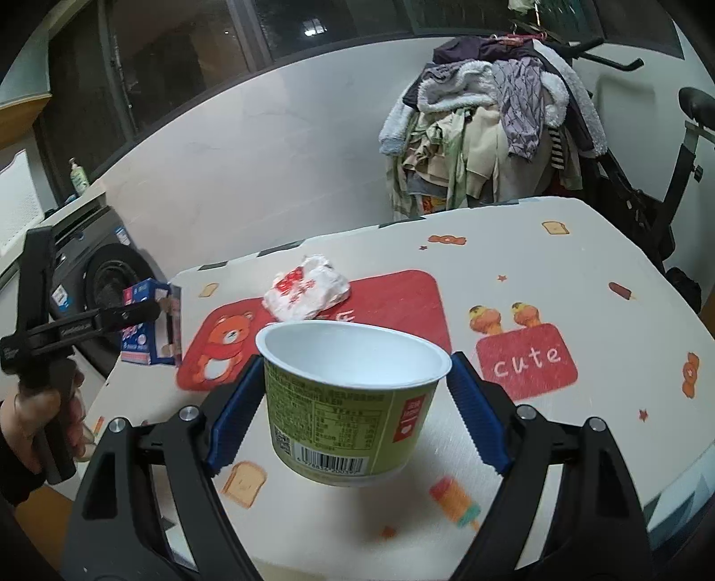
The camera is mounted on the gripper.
Q1. closer to camera: the green cup at (353,402) or the point at (327,74)?
A1. The green cup at (353,402).

Q2. How far away from the viewer does the point at (164,359) sit? (in centimetres)
A2. ~19.2 centimeters.

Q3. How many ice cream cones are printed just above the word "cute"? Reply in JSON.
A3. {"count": 2}

Q4. What's the distance to the point at (349,197) from the camera position? (in centimetres)
A4. ~115.3 centimeters.

Q5. What is the distance between the camera and the point at (497,389)? (in centimetres)
A5. ~8.5 centimeters.

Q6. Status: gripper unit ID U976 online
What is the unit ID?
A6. The unit ID is U976.

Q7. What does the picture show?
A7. A black gripper with blue pads holds an empty green and white tub over a table with a printed cover.

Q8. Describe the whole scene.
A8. A gripper holds a green paper tub above a white table cover printed with a bear, bread and ice creams. A crumpled white and red wrapper and a blue box are on the table, and a hand holds another black gripper at the left. Behind are a washing machine, a large pile of clothes and dark windows.

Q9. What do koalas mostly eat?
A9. Eucalyptus leaves

